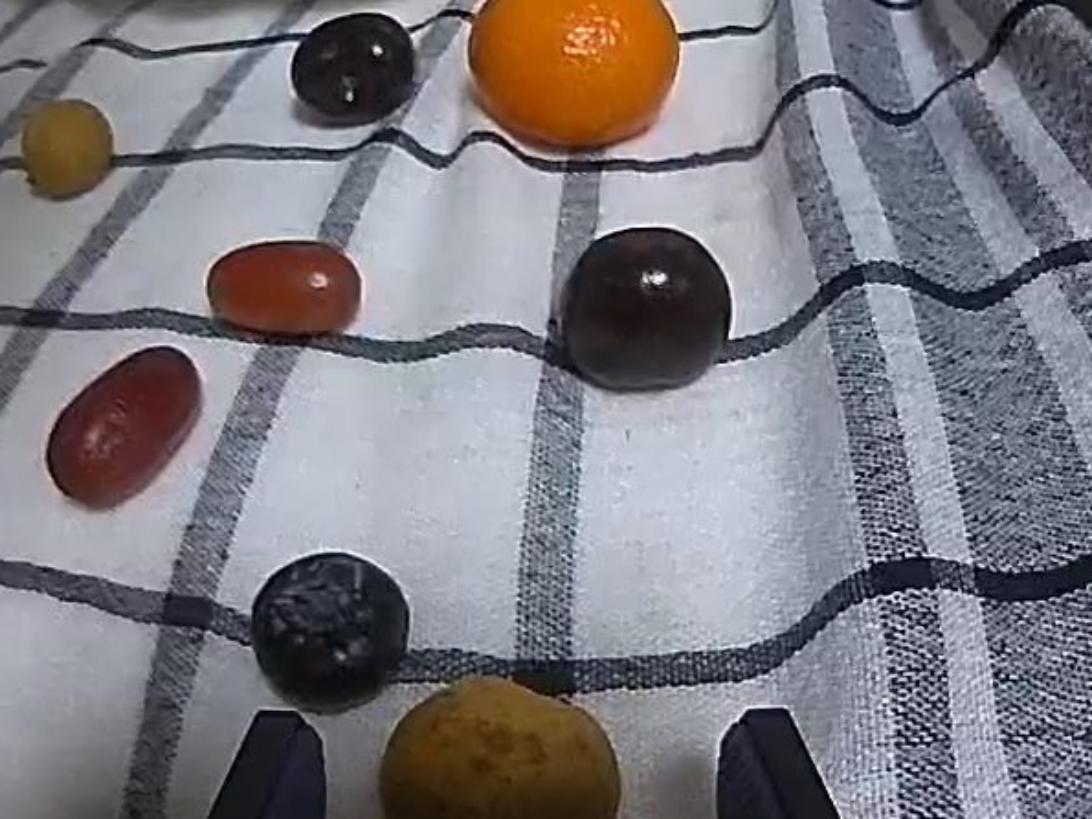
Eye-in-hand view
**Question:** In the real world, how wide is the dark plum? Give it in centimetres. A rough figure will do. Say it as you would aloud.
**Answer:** three centimetres

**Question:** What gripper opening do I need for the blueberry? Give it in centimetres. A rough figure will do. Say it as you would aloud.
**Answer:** two centimetres

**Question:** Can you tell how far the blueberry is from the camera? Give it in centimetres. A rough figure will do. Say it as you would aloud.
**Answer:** fifteen centimetres

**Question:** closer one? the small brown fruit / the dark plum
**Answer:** the small brown fruit

